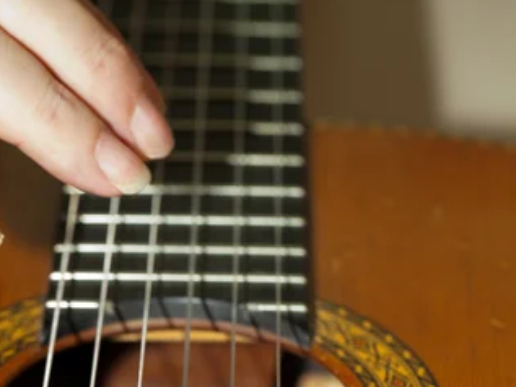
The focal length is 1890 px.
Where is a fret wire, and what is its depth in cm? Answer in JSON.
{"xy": [178, 277], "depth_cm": 44.4}
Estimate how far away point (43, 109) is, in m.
0.403
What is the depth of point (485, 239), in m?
0.462
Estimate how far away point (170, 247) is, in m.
0.452
